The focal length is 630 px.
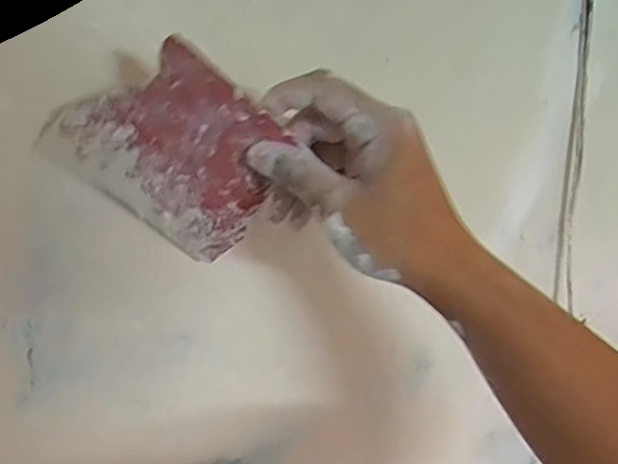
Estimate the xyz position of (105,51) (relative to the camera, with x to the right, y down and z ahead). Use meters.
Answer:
(-0.111, -0.099, 0.351)

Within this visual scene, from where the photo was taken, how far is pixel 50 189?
360 mm

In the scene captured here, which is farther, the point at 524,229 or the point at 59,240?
the point at 524,229

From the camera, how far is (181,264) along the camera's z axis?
0.41 m

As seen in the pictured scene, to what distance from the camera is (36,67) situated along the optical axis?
340 mm

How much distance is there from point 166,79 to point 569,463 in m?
0.29

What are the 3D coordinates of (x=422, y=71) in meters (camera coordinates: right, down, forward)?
(0.109, -0.154, 0.601)

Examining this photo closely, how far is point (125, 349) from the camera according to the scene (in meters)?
0.42

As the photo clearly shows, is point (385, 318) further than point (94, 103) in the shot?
Yes

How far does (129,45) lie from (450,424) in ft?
1.53

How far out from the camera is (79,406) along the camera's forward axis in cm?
41.6

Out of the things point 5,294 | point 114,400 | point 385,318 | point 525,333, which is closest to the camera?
point 525,333

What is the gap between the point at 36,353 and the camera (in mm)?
390

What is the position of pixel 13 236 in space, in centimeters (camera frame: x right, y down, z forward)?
(-16.5, 0.2, 36.2)

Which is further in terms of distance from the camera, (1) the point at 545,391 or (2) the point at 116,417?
(2) the point at 116,417

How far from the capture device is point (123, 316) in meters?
0.41

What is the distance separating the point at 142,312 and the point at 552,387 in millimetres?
255

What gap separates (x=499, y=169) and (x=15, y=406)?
0.44 meters

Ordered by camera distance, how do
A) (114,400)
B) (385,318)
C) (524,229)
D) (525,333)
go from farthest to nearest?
(524,229), (385,318), (114,400), (525,333)

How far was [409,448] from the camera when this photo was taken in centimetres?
61.5

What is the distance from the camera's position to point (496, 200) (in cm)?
60.1

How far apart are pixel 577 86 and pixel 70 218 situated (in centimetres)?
43.5

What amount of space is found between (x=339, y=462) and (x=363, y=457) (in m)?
0.03
